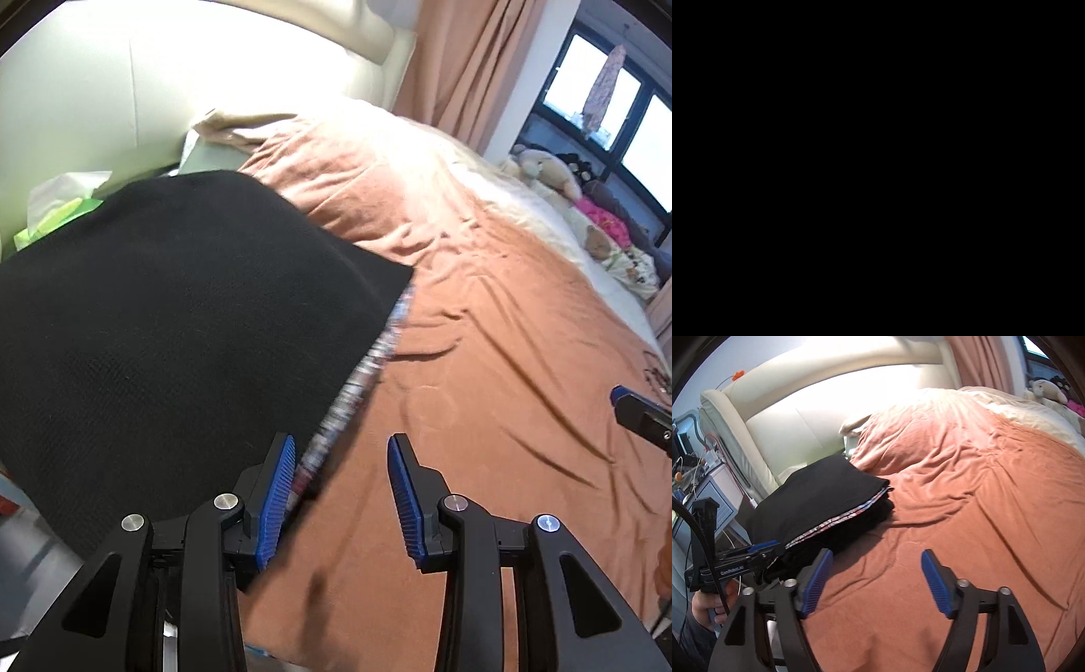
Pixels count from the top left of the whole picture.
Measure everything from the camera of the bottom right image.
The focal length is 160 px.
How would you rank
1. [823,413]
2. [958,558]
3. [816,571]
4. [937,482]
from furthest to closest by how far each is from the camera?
[823,413] > [937,482] > [958,558] > [816,571]

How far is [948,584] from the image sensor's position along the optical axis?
7.7cm

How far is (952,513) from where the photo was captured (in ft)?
1.095

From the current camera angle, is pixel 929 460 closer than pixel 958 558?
No

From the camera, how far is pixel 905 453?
484mm

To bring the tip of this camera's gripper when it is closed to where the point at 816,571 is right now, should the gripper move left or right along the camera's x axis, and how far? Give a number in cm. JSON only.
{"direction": "left", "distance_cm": 3.7}

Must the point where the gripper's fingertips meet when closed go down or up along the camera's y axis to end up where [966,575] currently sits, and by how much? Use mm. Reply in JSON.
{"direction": "down", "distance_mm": 61}

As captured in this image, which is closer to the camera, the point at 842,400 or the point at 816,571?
the point at 816,571

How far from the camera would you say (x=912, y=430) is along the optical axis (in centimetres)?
47.6

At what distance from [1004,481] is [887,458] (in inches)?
14.05

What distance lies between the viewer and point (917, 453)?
48.0 cm

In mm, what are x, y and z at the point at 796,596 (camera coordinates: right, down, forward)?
(-41, 41, 71)

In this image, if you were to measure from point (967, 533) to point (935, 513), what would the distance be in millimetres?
89

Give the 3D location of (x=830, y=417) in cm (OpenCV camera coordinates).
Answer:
(-21.4, -45.2, 65.7)

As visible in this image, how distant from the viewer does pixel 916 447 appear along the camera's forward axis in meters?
0.475

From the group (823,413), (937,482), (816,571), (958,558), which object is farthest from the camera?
(823,413)

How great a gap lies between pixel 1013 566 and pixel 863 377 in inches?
38.95

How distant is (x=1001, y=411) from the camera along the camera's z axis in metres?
0.554

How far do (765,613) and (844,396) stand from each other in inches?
33.99

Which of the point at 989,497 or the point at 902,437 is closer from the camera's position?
the point at 989,497

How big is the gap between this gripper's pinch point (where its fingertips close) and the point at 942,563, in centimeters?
18.3

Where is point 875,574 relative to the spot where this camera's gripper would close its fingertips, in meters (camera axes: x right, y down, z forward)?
(-0.003, 0.072, 0.164)

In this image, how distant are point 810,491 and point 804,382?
0.637 metres

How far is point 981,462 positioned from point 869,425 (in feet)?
1.300

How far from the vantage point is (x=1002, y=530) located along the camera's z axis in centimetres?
25.6

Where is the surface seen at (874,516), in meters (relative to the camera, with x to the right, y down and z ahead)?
(-0.004, 0.002, 0.366)

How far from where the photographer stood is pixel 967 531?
0.953ft
